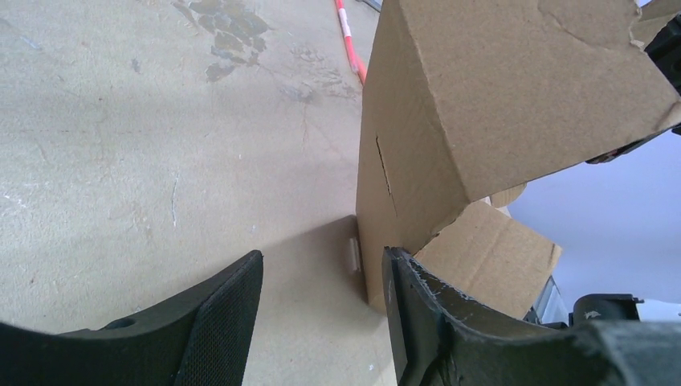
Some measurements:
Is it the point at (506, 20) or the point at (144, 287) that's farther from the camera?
the point at (144, 287)

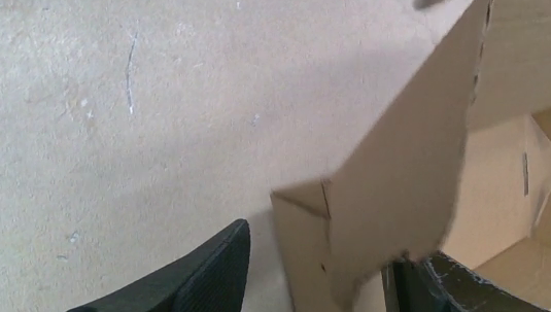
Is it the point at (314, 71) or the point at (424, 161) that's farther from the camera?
the point at (314, 71)

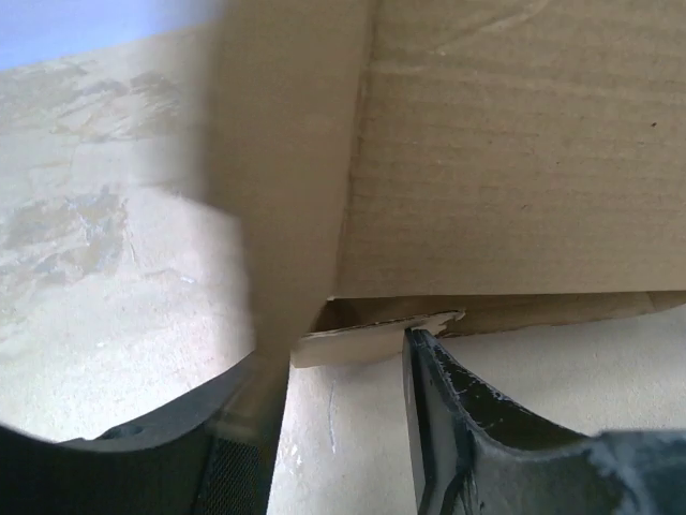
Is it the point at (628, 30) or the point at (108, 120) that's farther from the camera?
the point at (108, 120)

